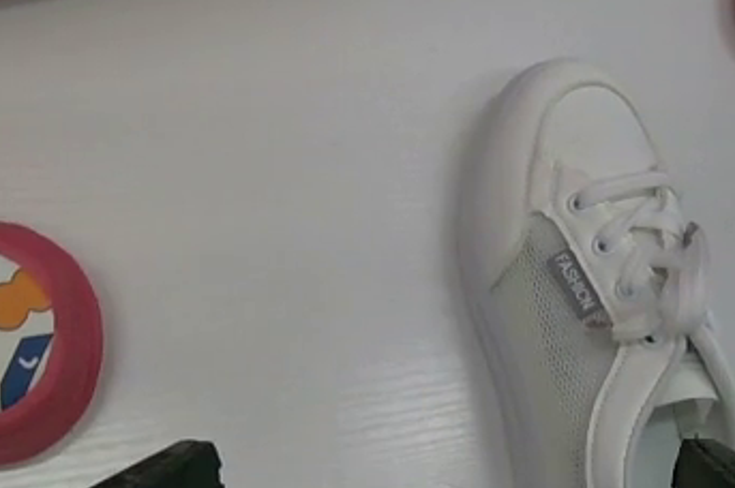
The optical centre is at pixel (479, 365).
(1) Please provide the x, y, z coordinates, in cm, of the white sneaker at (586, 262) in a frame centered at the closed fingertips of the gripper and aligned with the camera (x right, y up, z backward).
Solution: (4.5, 5.4, -16.1)
